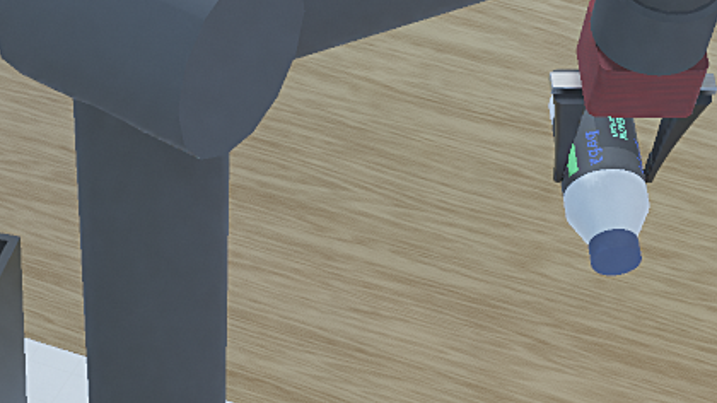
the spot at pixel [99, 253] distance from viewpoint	74 centimeters
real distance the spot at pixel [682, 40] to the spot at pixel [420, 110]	45 centimeters
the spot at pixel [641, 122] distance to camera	145 centimeters
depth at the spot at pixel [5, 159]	169 centimeters
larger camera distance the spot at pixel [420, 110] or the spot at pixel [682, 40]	The spot at pixel [420, 110]
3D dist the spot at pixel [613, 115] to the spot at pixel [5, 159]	71 centimeters
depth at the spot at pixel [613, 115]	114 centimeters
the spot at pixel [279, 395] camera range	174 centimeters
